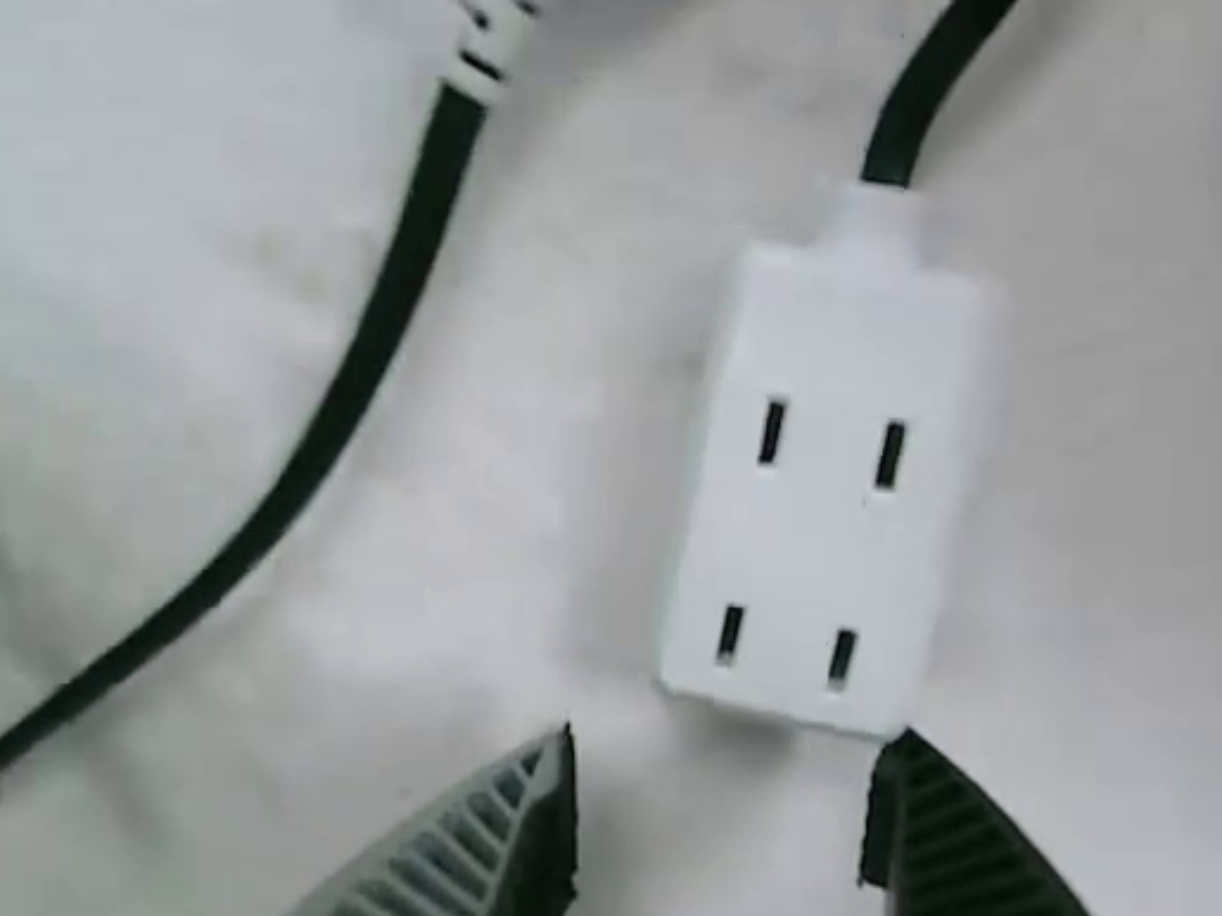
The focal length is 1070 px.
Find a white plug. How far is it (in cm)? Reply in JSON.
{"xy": [853, 369], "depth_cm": 10.7}
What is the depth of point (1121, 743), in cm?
13.8
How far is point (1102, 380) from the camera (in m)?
0.124
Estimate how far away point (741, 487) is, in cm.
11.1
